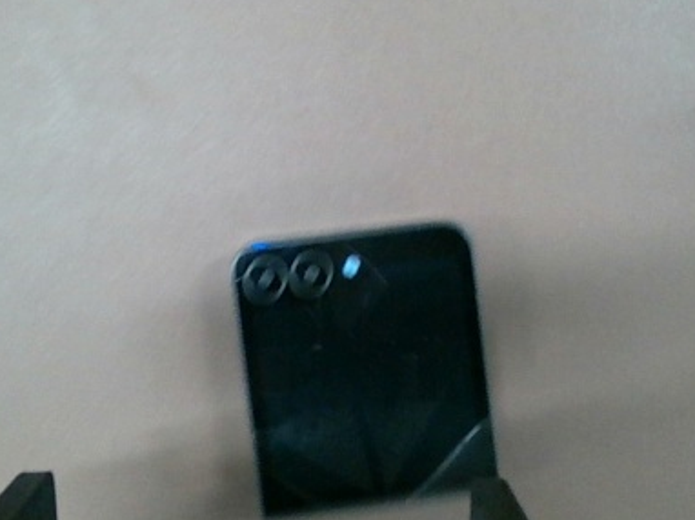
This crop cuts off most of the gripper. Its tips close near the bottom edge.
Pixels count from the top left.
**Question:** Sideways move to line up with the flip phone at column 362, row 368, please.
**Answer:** Right: 1.0 inches.

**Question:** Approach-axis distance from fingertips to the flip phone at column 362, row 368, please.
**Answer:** ~2.3 inches.

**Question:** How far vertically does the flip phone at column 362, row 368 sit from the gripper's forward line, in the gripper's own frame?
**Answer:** Up: 0.5 inches.

